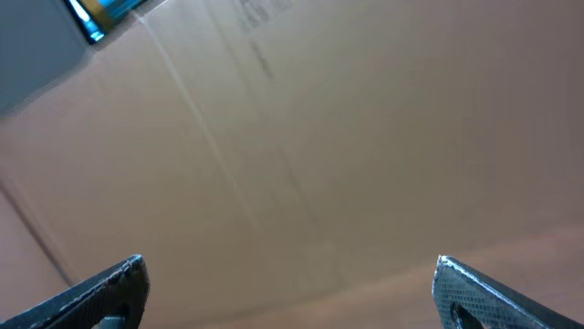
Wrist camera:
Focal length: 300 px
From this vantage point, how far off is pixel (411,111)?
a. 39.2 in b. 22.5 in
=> b
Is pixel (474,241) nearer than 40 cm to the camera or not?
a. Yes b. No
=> b
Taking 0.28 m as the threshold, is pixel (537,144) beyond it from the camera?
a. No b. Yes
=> b
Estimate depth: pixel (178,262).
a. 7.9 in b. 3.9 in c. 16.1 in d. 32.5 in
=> d
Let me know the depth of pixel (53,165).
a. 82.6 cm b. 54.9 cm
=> a
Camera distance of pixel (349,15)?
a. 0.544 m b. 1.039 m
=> a
